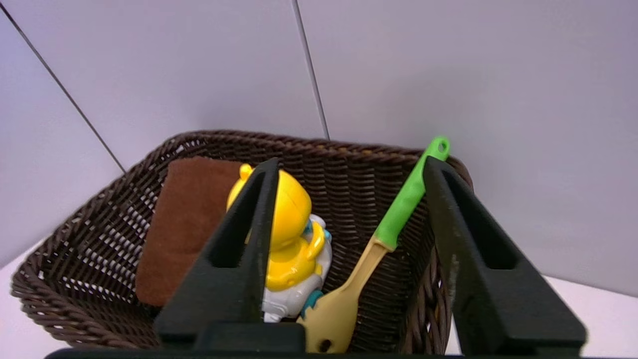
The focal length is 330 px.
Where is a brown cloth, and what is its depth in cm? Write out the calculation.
Pixel: (184, 219)
Opposite edges: (159, 306), (208, 158)
Size in the image = √((208 − 159)² + (306 − 158)²) = 156 px
True size ≈ 13.9 cm
Depth = focal length × true size / size in the image = 330 × 13.9 / 156 = 29.4 cm
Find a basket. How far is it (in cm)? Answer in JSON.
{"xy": [90, 234], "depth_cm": 28.8}
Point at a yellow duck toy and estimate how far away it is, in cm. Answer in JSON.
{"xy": [294, 234], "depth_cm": 22.8}
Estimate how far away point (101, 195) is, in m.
0.31
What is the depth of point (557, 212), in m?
0.22
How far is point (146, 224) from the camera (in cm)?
32.8
